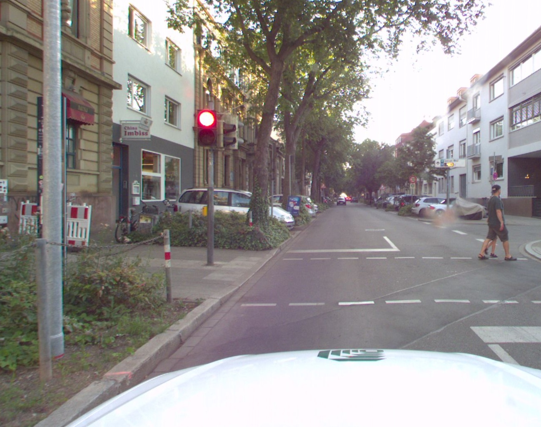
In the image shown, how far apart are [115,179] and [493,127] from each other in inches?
1027

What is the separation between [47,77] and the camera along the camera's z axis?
3.84 meters

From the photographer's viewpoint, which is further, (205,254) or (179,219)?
(179,219)

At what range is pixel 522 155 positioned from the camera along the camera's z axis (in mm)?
24142

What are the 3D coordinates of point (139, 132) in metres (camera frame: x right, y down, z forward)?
(-4.70, -3.05, 16.27)

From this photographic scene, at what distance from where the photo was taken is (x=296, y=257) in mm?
10277

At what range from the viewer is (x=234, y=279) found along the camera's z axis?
7639mm

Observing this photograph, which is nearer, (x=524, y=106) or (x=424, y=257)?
(x=424, y=257)

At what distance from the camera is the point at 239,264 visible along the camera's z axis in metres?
9.07

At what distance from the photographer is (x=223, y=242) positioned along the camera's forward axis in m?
11.4

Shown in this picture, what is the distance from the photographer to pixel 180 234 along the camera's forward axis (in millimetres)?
11592

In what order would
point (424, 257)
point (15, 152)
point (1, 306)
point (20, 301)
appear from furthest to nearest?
point (15, 152)
point (424, 257)
point (1, 306)
point (20, 301)

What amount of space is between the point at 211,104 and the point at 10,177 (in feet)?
18.8

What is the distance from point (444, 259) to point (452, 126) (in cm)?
3642

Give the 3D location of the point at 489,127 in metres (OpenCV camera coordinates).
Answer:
(17.09, -6.58, 28.65)

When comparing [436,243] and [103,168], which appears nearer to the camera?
[436,243]

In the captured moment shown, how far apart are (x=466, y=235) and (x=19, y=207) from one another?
13291mm

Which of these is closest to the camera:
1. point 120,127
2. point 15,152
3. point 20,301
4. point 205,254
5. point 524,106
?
point 20,301

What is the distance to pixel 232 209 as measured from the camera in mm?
15681

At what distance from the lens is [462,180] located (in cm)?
3666

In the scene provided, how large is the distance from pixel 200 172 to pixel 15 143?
43.6 feet

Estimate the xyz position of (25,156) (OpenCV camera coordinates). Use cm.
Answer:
(-600, -147, 1153)

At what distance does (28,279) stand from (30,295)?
1.15 m
